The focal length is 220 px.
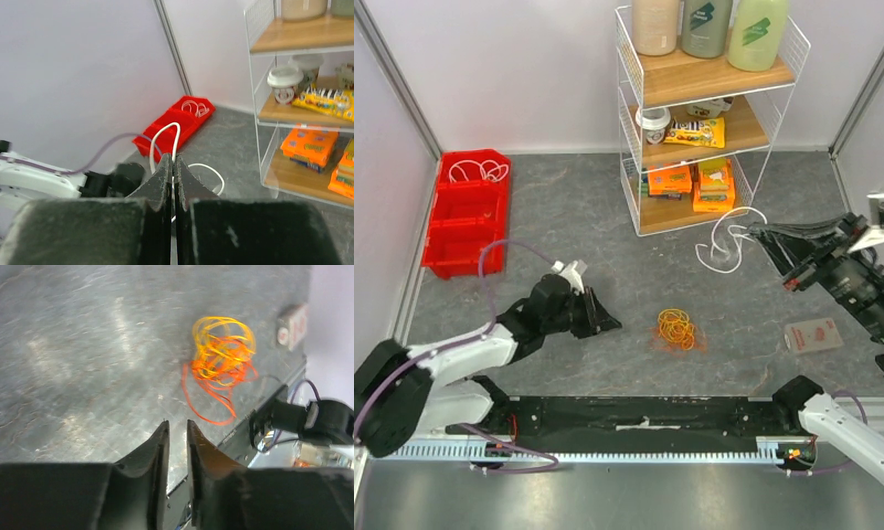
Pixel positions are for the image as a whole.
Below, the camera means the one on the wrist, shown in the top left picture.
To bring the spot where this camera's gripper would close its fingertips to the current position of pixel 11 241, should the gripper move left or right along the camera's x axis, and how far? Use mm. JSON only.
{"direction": "left", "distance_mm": 21}

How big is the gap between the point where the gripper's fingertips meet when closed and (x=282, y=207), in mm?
118

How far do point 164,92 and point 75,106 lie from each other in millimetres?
435

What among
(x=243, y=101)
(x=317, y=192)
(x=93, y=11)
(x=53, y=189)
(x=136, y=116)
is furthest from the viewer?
(x=136, y=116)

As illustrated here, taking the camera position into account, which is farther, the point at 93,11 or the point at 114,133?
the point at 114,133

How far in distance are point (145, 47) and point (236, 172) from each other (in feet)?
2.14

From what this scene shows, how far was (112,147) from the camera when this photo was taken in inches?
38.50

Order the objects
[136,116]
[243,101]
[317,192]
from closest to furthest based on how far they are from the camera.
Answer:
[317,192] < [243,101] < [136,116]

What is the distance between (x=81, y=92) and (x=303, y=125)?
744 millimetres

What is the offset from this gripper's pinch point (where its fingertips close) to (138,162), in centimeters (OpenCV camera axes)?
(-15.6, 10.5, 76.6)

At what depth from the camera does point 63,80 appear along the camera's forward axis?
0.77 meters

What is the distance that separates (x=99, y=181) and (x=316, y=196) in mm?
551

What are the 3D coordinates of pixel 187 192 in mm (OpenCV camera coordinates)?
(5, 23, 83)

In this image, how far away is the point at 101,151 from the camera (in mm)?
946

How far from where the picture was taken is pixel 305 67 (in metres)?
0.47

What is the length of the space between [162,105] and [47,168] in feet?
2.27

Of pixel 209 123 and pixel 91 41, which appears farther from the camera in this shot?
pixel 209 123

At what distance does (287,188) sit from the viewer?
60.2 centimetres

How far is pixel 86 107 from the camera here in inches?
33.54

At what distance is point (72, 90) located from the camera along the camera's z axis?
0.80 meters

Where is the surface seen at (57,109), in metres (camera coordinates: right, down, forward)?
(-0.433, -0.085, 0.782)

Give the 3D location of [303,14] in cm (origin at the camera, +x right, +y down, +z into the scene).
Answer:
(25.3, -23.5, 42.2)

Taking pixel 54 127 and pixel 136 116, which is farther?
pixel 136 116

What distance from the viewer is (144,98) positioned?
40.10 inches

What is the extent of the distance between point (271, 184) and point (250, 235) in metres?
0.67

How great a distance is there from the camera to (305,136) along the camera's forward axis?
577 mm

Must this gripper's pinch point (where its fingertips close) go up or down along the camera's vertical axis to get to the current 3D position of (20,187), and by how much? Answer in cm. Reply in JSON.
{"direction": "down", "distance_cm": 10.1}
